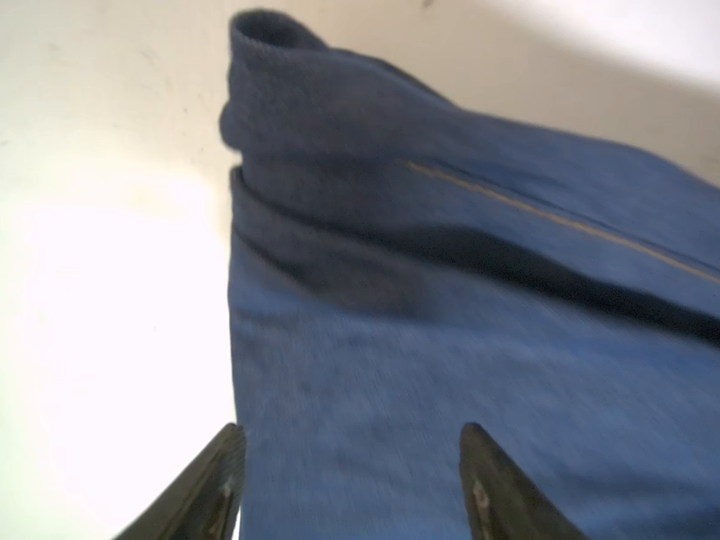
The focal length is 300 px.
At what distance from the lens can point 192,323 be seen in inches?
5.77

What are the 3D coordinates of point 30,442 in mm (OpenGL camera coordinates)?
(-196, -95, -174)

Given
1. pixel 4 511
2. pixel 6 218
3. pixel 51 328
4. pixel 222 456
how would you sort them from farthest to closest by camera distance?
pixel 4 511, pixel 51 328, pixel 6 218, pixel 222 456

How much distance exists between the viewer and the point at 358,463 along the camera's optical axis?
5.82 inches

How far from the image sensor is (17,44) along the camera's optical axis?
102 millimetres

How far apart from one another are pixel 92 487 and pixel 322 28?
0.277m

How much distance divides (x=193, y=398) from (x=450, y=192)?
0.542 feet

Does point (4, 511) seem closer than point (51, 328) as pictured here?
No

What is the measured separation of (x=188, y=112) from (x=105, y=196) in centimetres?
5.0

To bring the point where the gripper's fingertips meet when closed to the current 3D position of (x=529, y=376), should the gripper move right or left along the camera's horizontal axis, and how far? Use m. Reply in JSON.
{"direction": "right", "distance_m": 0.076}

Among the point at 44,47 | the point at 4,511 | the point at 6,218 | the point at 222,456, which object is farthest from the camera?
the point at 4,511

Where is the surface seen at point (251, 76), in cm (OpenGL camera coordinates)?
(-3.8, 6.4, -10.5)

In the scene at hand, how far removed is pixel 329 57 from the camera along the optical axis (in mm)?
104

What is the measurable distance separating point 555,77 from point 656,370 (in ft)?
0.383

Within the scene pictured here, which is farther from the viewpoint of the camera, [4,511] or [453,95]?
[4,511]

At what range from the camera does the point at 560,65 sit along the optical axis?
10.8 centimetres

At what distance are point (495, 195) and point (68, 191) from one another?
0.567ft

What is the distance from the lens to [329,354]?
0.137 metres

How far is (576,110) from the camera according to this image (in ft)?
0.370

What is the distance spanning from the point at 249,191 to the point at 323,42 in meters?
0.057

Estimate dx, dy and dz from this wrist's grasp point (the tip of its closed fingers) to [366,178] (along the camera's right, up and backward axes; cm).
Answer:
(0.5, 8.5, -2.6)

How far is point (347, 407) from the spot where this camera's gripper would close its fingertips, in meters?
0.048

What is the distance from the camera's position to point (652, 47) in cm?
10.7

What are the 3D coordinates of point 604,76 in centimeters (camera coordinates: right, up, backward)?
(8.7, 6.5, -11.0)

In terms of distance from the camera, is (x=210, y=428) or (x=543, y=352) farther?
(x=210, y=428)

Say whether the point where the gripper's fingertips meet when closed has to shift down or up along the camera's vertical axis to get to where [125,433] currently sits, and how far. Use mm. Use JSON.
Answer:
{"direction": "down", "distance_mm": 39}

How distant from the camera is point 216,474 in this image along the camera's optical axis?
0.244 feet
